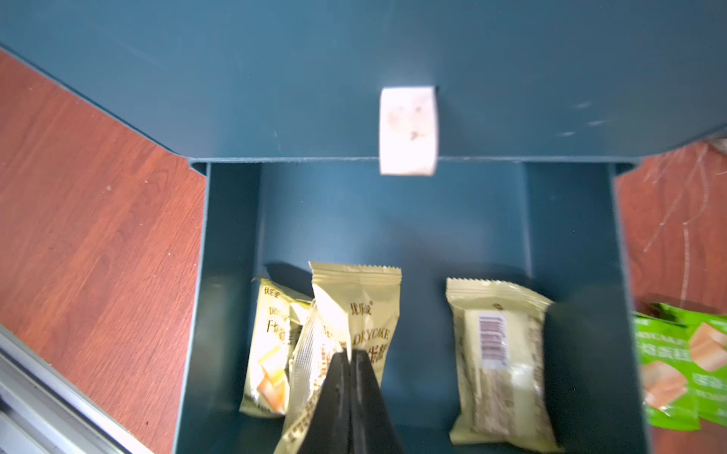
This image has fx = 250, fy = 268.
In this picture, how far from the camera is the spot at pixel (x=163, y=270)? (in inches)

10.4 inches

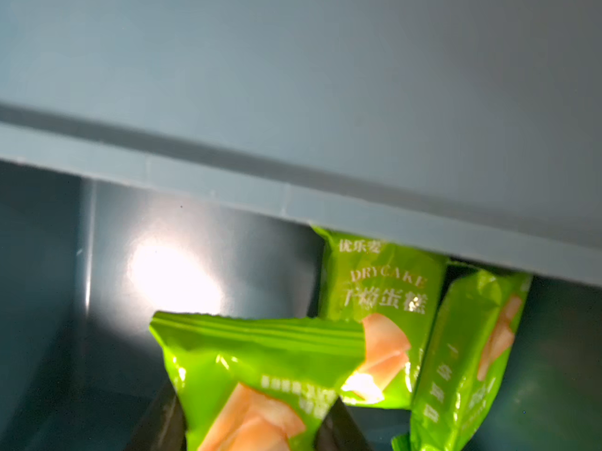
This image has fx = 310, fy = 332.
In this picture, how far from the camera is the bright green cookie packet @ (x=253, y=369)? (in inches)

2.7 inches

